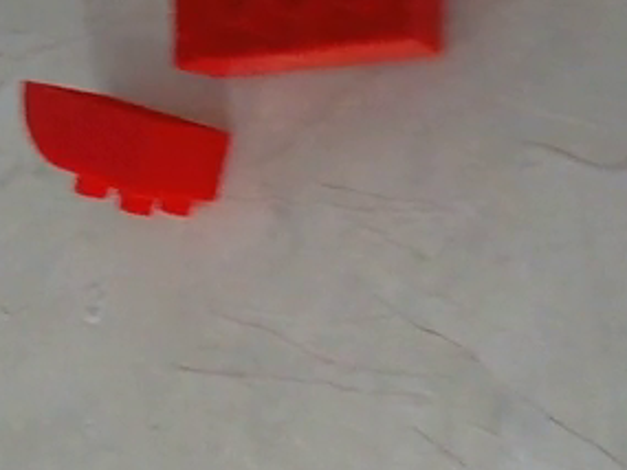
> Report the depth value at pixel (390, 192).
I'd estimate 215mm.
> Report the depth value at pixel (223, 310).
I'd estimate 239mm.
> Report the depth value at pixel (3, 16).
I'd estimate 280mm.
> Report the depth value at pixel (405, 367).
I'd estimate 213mm.
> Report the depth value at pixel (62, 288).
I'd estimate 269mm.
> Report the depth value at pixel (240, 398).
I'd estimate 237mm.
